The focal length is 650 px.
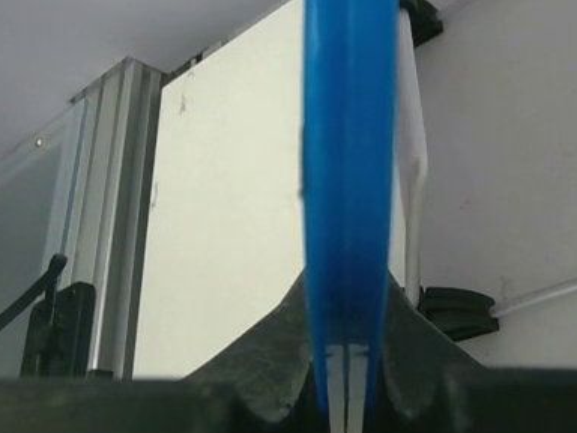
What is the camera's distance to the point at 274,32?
42.2 cm

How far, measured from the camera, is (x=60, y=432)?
0.034 meters

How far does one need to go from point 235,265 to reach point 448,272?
0.461ft

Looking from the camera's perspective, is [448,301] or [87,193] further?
[87,193]

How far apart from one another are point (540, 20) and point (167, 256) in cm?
26.1

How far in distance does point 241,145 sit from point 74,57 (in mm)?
214

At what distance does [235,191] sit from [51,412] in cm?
36.0

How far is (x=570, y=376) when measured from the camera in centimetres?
3.4

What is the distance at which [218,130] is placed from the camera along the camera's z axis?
429mm

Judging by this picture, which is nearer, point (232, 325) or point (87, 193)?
point (232, 325)

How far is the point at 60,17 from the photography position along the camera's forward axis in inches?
19.77

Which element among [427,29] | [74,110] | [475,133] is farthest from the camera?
[74,110]

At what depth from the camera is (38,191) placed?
58.3cm

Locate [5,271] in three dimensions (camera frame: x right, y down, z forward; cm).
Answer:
(-23.6, 4.5, 57.6)

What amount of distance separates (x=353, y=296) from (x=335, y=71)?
2.4 cm

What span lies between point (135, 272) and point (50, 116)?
9.27 inches

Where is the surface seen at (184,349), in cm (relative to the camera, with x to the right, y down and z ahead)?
(-5.7, 7.4, 37.7)

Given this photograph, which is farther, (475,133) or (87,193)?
(87,193)

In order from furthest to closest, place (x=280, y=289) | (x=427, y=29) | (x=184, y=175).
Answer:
(x=184, y=175) → (x=280, y=289) → (x=427, y=29)

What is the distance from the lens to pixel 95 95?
0.561m

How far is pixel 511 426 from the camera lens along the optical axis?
32 mm

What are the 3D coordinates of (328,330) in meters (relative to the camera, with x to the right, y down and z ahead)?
(0.004, 0.012, 0.070)

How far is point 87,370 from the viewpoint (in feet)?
1.397
